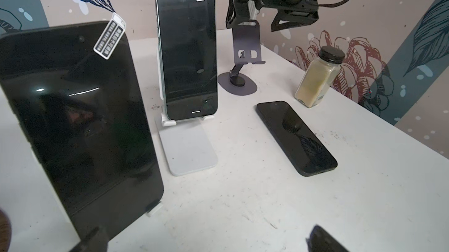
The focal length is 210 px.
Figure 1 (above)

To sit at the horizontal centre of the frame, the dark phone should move right.
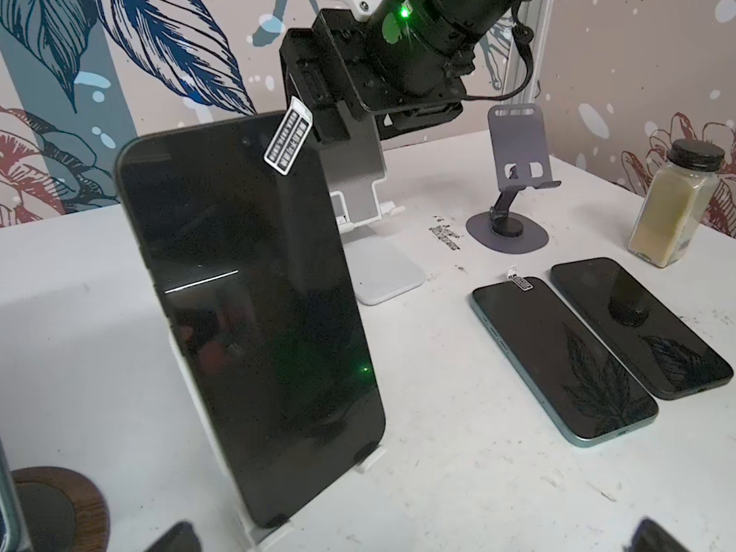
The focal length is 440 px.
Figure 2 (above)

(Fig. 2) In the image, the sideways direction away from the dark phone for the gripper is right.
